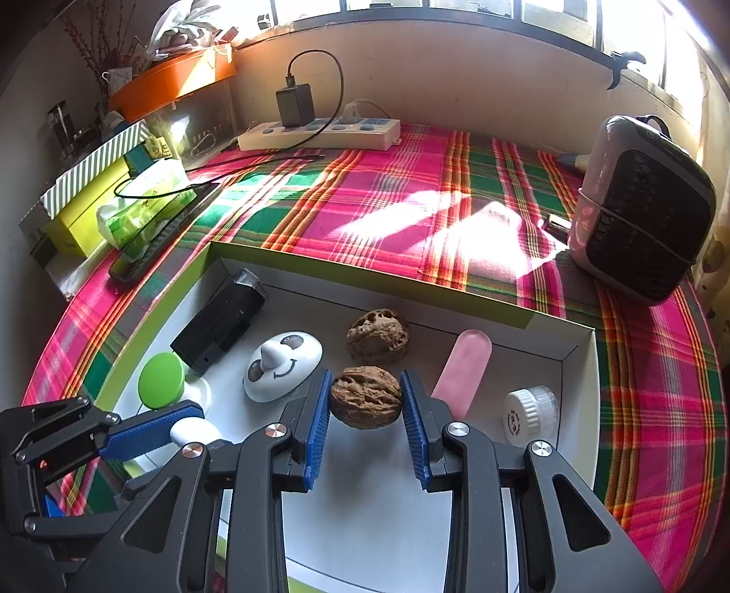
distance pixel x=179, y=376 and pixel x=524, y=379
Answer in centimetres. 17.8 centimetres.
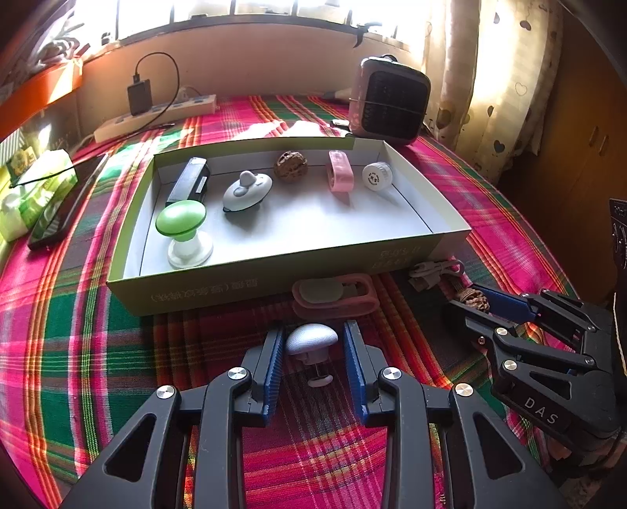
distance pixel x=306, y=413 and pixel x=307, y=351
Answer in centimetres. 3.3 centimetres.
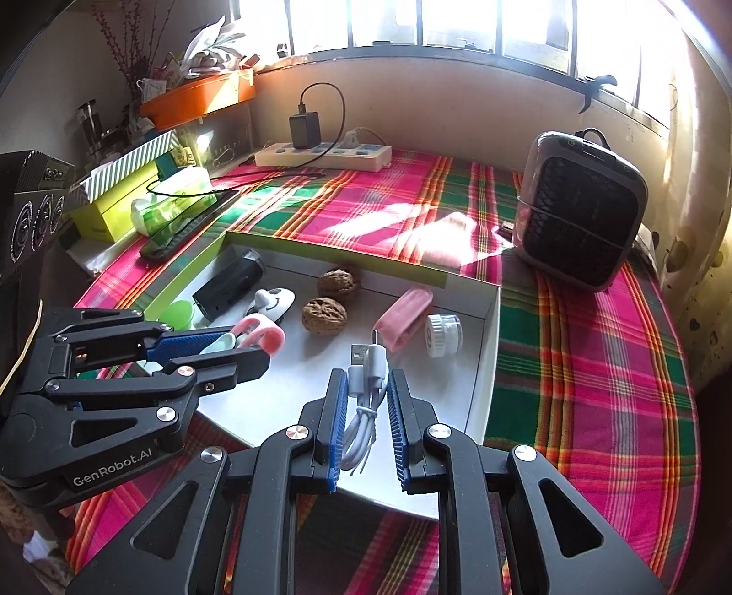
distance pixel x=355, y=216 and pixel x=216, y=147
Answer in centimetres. 42.0 centimetres.
